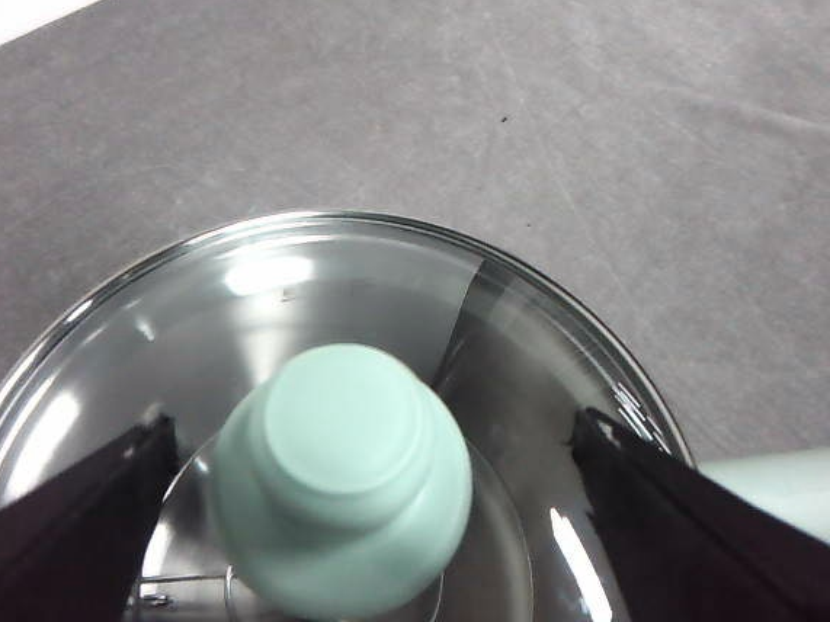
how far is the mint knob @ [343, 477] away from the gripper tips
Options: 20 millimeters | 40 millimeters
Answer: 20 millimeters
